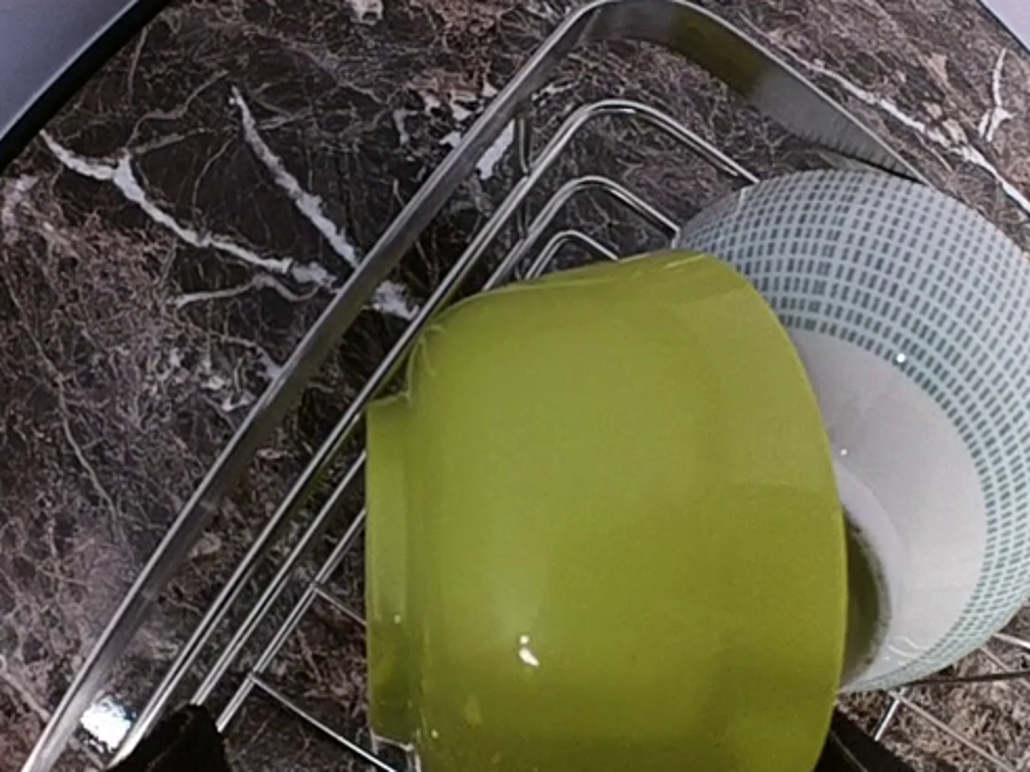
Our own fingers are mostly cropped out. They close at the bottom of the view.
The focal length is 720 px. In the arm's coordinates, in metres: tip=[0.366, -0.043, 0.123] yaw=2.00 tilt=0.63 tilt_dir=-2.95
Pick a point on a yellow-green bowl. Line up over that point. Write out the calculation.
Yellow-green bowl: pixel (603, 542)
Spot straight below the gripper: (504, 747)
Offset right in the image ≈ 0.007 m
Offset up in the image ≈ 0.031 m
Image right, in the arm's axes = (cos(yaw), sin(yaw)) = (cos(2.00), sin(2.00)) = (-0.416, 0.909)
Image up, in the arm's axes = (-sin(yaw), cos(yaw)) = (-0.909, -0.416)
Move = offset right · image right + offset up · image up = 0.007 · (-0.416, 0.909) + 0.031 · (-0.909, -0.416) = (-0.031, -0.007) m
Target = tip + move = (0.366, -0.043) + (-0.031, -0.007) = (0.335, -0.050) m
Distance to move = √((-0.031)² + (-0.007)²) = 0.032 m
Lined up to begin with (within 0.02 m)? 0.032 ≥ 0.02, so no
